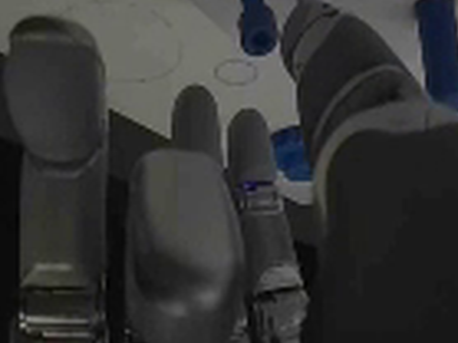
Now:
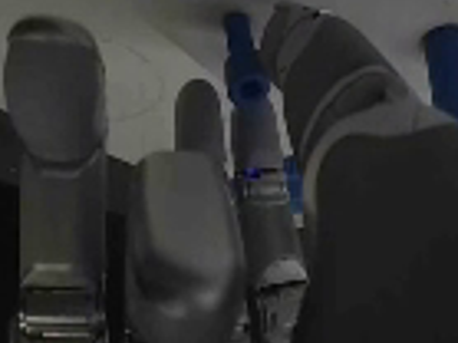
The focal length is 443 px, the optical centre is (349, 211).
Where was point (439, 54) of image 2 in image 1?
[429, 19]
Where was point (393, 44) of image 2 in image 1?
[389, 11]
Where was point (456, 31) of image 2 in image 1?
out of view
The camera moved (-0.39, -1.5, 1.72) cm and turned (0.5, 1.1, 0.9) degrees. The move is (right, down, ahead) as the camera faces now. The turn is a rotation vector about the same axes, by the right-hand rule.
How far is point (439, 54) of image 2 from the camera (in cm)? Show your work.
In image 1: (429, 19)
Lens distortion: too large to triangulate
Depth by eye ≈ 14.3 cm
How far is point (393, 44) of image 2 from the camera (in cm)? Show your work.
In image 1: (389, 11)
Lens distortion: too large to triangulate
Depth by eye ≈ 15.0 cm
